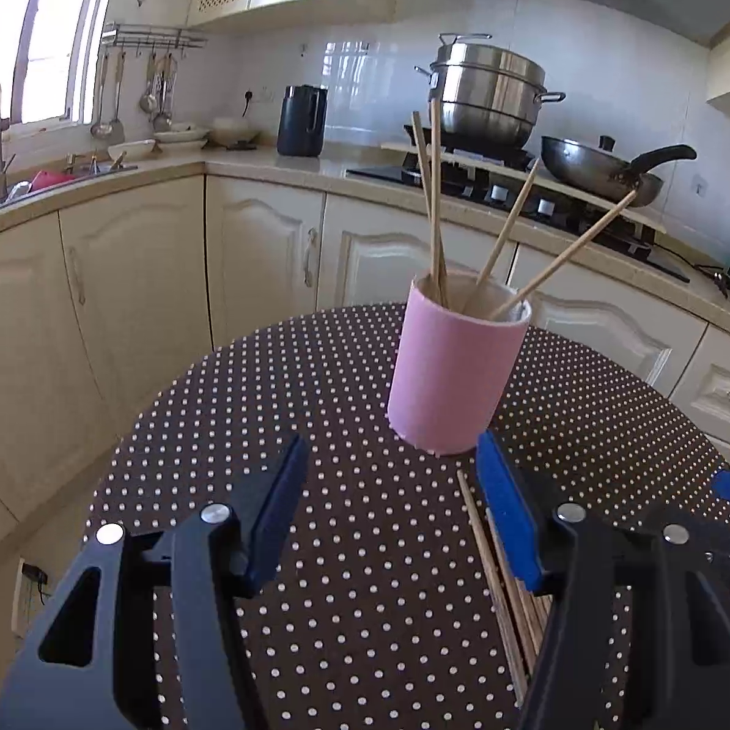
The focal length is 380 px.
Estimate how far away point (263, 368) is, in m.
0.306
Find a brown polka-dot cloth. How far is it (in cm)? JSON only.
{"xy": [375, 626], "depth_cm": 15.0}
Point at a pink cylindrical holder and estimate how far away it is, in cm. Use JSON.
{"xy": [456, 361], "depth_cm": 21.9}
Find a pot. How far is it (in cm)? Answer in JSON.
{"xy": [490, 91], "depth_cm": 66.9}
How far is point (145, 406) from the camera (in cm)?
92.0
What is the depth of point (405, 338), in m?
0.242
